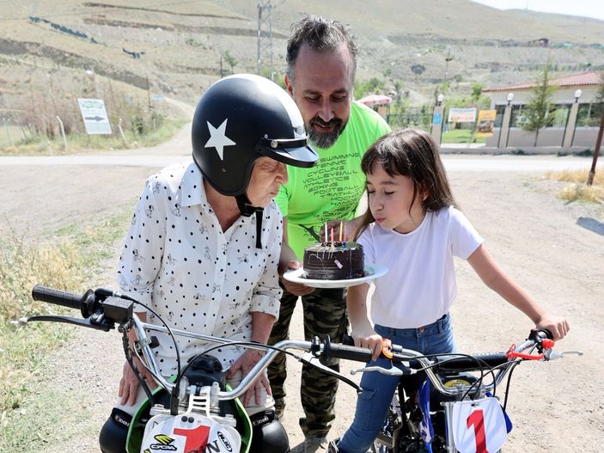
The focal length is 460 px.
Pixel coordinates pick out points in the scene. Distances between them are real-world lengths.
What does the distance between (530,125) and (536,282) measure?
90.5 ft

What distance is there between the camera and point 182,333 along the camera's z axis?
1759 mm

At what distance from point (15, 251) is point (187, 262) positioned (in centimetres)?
511

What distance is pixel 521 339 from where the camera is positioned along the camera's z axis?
16.4ft

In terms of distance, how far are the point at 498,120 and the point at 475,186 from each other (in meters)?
20.0

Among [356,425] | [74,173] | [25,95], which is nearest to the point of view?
[356,425]

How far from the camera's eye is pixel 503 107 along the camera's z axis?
31.7 metres

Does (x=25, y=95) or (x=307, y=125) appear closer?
(x=307, y=125)

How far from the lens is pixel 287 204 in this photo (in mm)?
2895

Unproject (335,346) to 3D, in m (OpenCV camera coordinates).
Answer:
(0.11, 0.40, 1.54)

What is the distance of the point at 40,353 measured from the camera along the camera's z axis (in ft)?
14.1

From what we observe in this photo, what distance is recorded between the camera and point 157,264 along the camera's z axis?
216 cm

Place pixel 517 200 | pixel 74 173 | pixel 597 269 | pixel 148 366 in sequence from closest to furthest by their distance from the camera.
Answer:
1. pixel 148 366
2. pixel 597 269
3. pixel 517 200
4. pixel 74 173

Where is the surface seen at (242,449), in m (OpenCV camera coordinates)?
(-0.22, 0.82, 1.71)

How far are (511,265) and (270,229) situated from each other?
20.3 feet

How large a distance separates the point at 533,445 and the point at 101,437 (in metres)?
3.06

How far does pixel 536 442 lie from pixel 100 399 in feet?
11.3

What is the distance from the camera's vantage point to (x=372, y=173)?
8.14 feet

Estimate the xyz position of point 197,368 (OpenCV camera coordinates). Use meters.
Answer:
(-0.40, 0.54, 1.77)

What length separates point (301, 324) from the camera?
5422mm

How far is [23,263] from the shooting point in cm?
564

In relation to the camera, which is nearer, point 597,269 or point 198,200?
point 198,200

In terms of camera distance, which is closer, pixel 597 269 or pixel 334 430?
pixel 334 430
